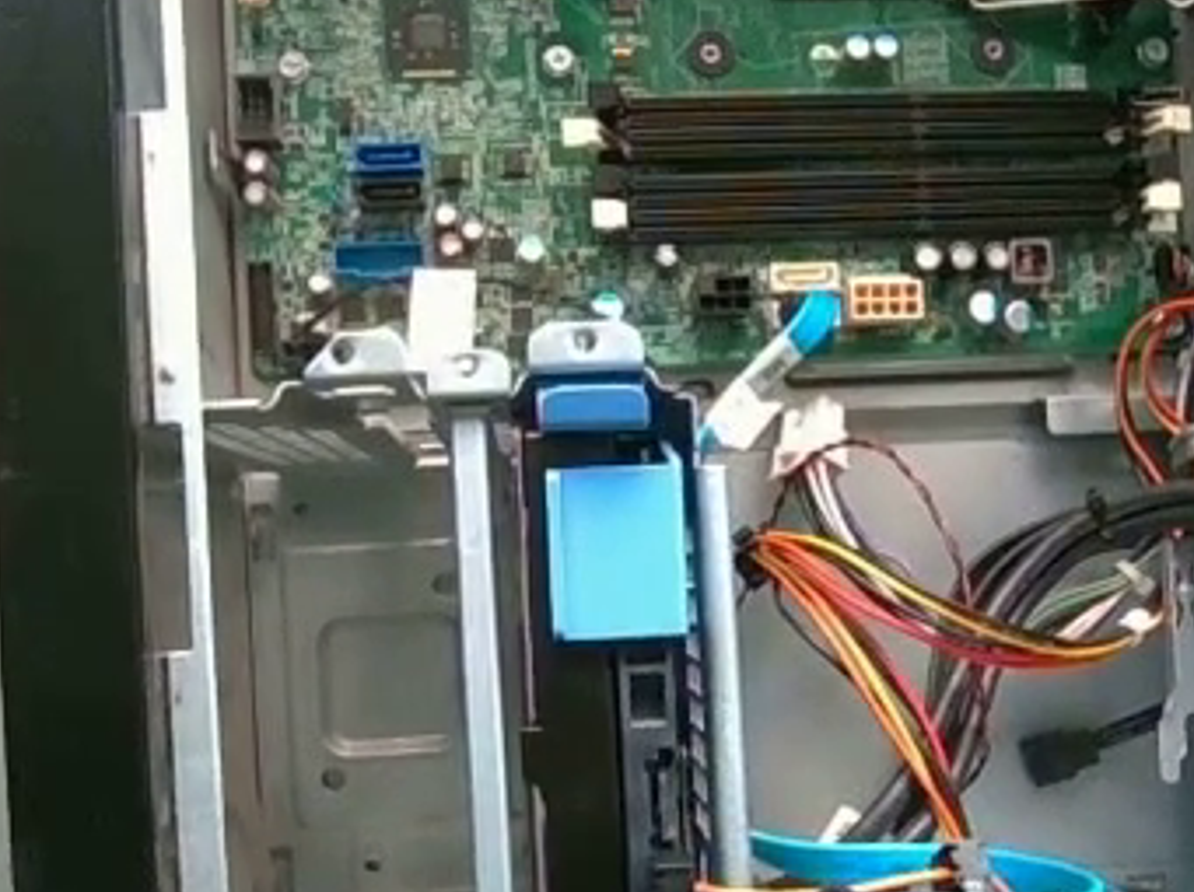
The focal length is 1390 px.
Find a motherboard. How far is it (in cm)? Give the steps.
Position in the image: (621, 26)
Opposite edges: (236, 22), (1171, 22)
Size in the image = 1171 - 236 = 935 px
Actual size ~ 24.4 cm
Depth = focal length * actual size / size in the image = 1390 * 24.4 / 935 = 36.3 cm
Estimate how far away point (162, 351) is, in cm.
19.5
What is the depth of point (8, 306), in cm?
18.6
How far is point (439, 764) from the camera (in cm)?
36.1
